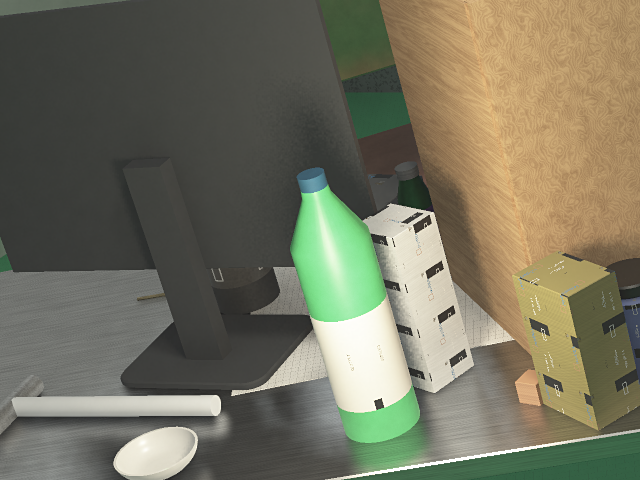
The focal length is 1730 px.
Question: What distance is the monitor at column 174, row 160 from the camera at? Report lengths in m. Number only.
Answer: 2.09

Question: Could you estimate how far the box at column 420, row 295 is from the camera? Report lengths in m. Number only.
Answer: 1.94

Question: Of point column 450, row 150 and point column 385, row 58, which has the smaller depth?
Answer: point column 450, row 150

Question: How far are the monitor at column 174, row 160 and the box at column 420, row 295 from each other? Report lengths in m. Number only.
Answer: 0.36

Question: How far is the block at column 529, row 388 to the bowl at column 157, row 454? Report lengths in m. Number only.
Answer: 0.44

